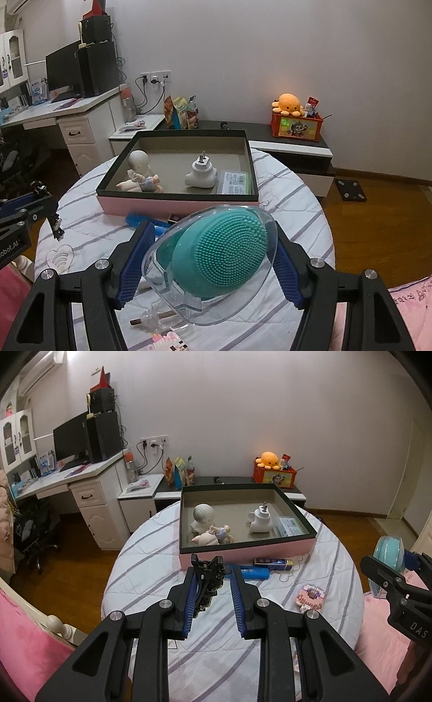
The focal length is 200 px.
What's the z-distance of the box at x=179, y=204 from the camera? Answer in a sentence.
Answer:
The box at x=179, y=204 sits about 30.9 cm away.
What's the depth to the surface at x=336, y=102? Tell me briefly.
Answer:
121.7 cm.
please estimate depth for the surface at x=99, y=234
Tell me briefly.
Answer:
Somewhere near 29.5 cm.
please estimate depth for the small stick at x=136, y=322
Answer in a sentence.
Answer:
It's about 18.2 cm away.
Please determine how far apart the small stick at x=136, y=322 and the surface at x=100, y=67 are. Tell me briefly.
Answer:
About 142.3 cm apart.
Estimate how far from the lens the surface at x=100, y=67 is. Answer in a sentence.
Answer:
The depth is 104.9 cm.
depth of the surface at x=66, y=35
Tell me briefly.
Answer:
About 107.3 cm.
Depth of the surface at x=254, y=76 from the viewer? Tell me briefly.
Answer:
Estimated at 122.6 cm.
